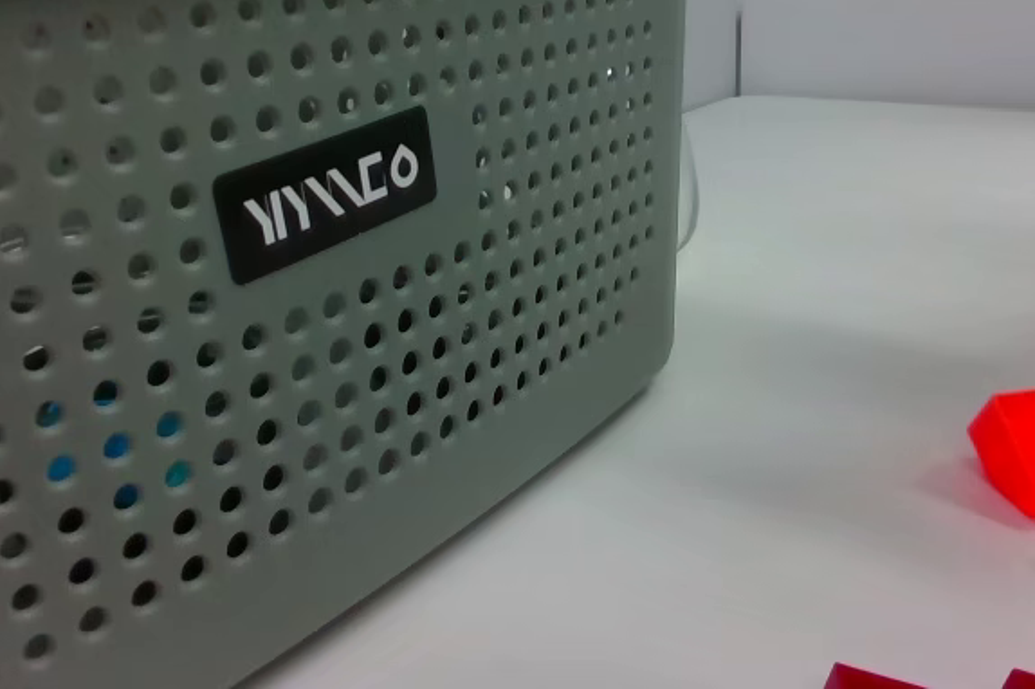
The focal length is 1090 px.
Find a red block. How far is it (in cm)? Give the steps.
Position in the image: (1025, 446)
Endpoints: (1017, 390), (1017, 509)
Size in the image = 509 - 390 = 119 px
True size ≈ 3.1 cm
Depth = focal length · true size / size in the image = 1090 · 3.1 / 119 = 28.4 cm
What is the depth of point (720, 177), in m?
0.635
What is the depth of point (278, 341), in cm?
21.9
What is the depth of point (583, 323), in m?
0.309
